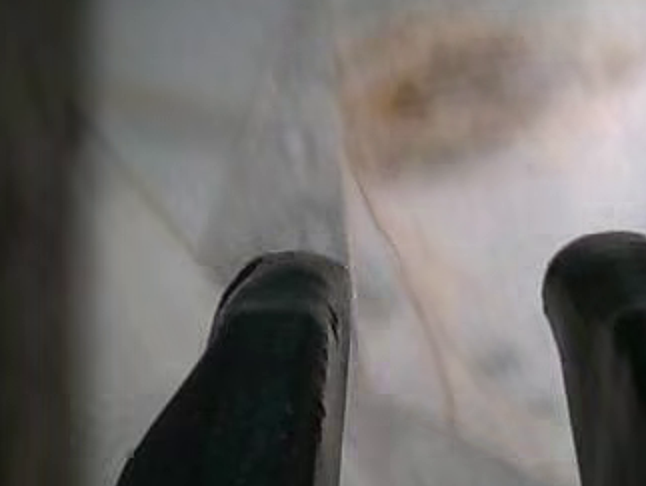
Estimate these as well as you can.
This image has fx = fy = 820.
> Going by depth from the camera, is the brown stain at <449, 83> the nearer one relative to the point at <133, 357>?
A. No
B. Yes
B
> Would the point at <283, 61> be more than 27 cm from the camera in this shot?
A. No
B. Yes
B
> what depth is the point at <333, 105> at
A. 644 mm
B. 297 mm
A
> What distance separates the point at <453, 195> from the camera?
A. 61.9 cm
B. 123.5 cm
A
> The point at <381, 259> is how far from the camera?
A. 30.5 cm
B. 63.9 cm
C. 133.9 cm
B
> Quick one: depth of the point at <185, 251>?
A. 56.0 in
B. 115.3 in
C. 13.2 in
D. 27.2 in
D
